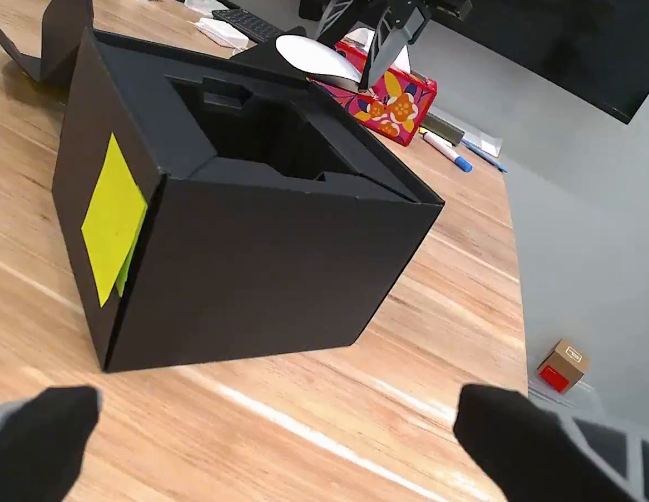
camera depth of the spot at pixel (234, 223)	307 mm
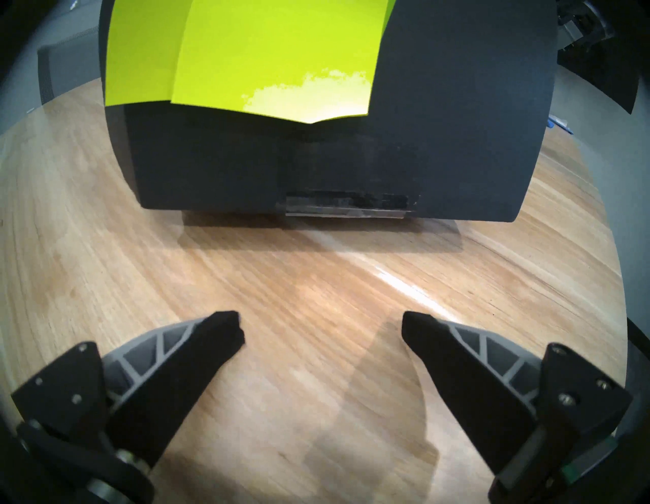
camera depth of the spot at pixel (194, 360)	77 mm
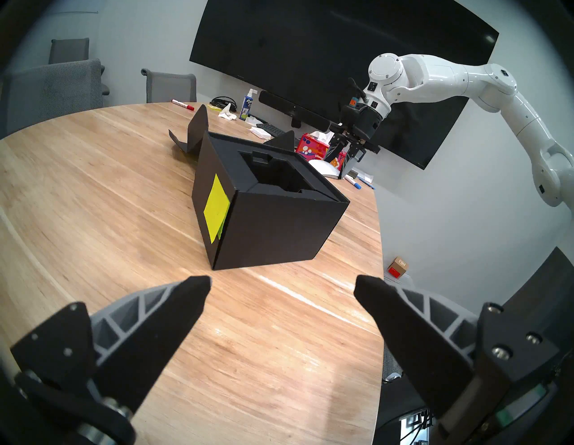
camera depth of the spot at pixel (201, 87)	1458 mm
